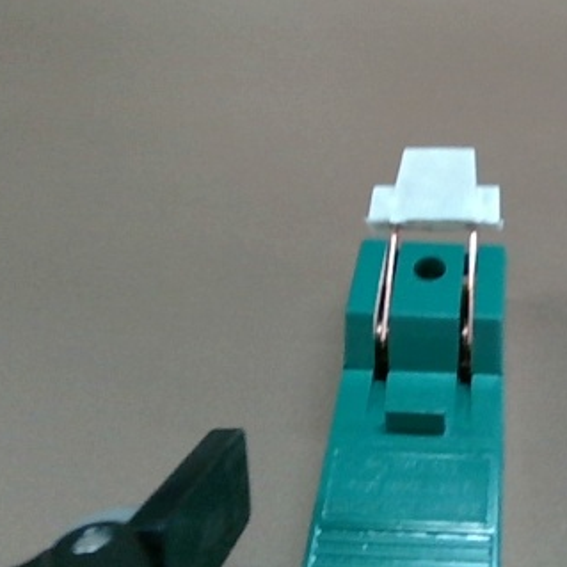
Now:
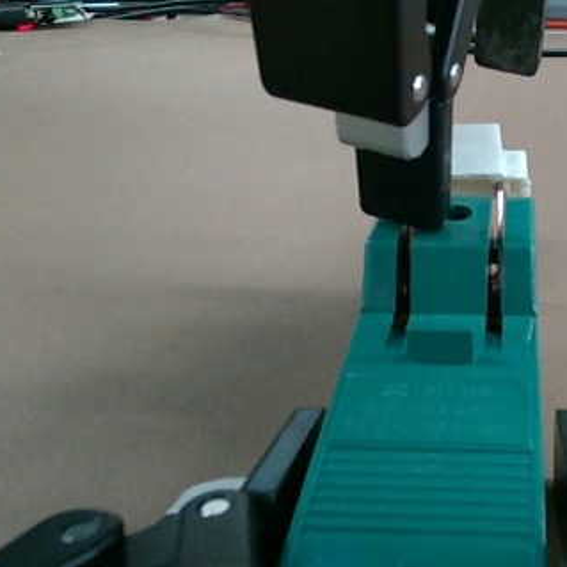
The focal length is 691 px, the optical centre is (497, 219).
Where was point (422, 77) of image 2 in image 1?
moved
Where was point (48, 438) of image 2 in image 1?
[73, 457]
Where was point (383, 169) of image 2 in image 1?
moved
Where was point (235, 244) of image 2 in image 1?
[220, 218]
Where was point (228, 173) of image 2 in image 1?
[205, 117]
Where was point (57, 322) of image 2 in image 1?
[60, 320]
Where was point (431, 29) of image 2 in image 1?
moved
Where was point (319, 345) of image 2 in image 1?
[309, 350]
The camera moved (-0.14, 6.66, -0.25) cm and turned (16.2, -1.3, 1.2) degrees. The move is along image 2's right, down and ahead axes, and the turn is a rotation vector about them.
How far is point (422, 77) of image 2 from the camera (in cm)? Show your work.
Same point in image 1: it moved, so can't triangulate
Depth by eye ≈ 12.9 cm
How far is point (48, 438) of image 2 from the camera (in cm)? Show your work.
Same point in image 1: (73, 457)
Lens distortion: too large to triangulate
Depth by eye ≈ 17.2 cm
